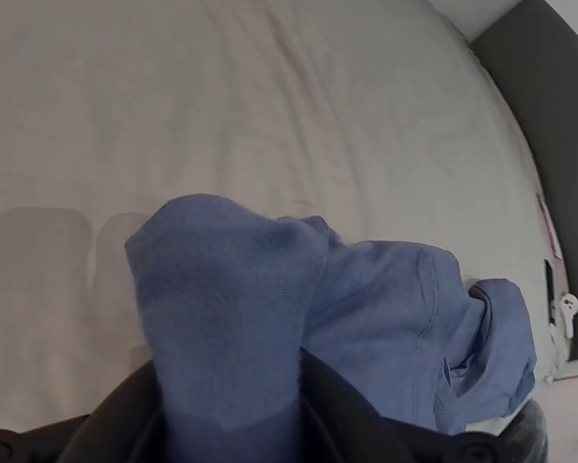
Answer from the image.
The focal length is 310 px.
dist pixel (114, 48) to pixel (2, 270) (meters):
0.14
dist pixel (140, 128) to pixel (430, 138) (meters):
0.33
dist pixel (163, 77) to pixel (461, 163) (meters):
0.39
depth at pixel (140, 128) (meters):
0.14
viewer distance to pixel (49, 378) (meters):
0.09
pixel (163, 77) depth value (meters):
0.16
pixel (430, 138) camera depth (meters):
0.34
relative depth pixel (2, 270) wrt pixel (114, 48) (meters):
-0.05
